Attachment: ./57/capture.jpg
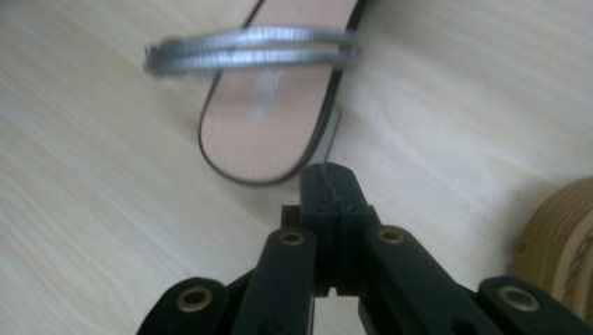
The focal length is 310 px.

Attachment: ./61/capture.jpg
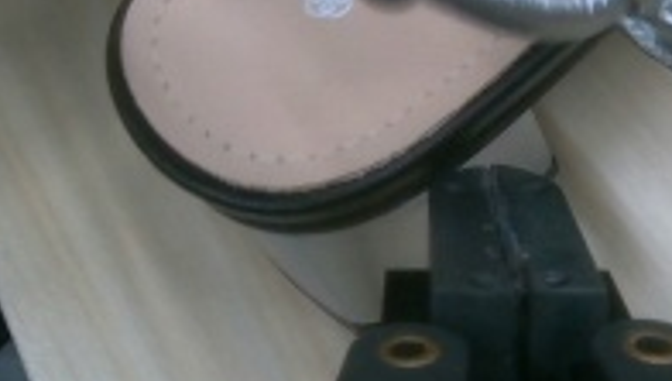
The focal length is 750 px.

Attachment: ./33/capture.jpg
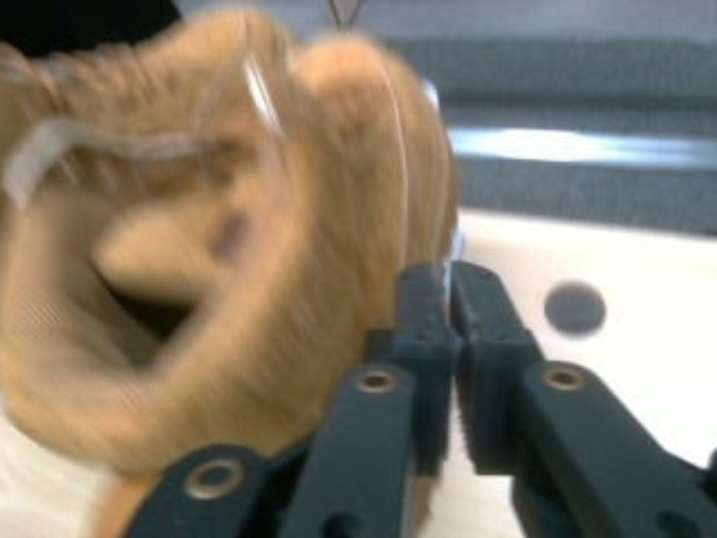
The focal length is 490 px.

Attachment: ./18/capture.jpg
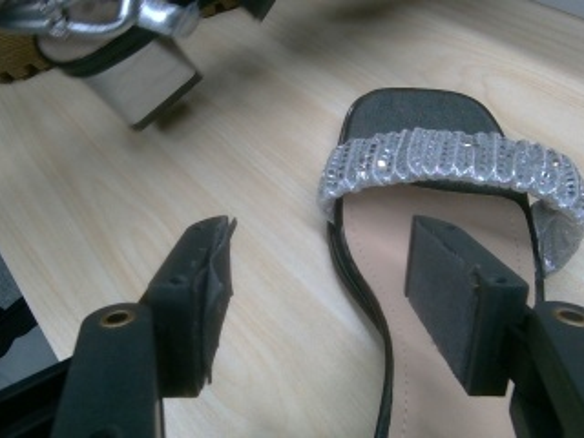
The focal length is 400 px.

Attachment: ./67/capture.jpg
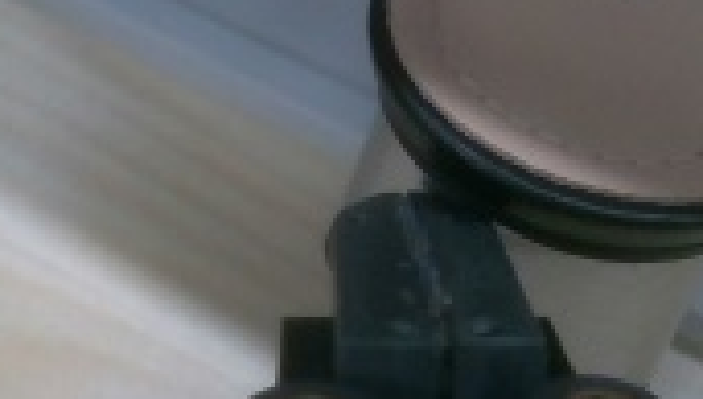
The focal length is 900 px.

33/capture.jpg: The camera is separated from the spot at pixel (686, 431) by 330 millimeters.
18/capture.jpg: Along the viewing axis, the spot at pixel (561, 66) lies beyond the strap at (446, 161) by 66 millimeters.
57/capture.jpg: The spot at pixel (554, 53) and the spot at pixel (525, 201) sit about 81 millimeters from each other.
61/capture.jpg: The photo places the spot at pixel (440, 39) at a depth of 124 millimeters.
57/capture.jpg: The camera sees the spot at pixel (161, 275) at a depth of 178 millimeters.
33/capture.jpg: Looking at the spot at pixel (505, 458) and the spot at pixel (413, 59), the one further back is the spot at pixel (413, 59).
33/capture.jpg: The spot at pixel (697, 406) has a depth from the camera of 335 millimeters.
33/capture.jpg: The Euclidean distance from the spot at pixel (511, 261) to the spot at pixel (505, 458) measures 375 millimeters.
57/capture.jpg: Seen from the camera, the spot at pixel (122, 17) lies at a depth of 205 millimeters.
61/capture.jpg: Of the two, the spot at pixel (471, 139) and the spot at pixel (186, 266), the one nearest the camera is the spot at pixel (471, 139).
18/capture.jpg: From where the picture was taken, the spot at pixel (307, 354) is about 170 millimeters away.
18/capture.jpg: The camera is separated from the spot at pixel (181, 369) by 73 millimeters.
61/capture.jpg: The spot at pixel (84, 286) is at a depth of 151 millimeters.
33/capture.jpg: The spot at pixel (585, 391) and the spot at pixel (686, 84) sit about 1565 millimeters from each other.
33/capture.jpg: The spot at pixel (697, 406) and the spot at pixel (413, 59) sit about 1478 millimeters from each other.
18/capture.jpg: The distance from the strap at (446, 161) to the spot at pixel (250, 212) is 100 millimeters.
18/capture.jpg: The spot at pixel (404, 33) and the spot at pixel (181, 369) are 236 millimeters apart.
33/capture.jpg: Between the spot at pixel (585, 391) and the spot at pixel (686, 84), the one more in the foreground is the spot at pixel (585, 391).
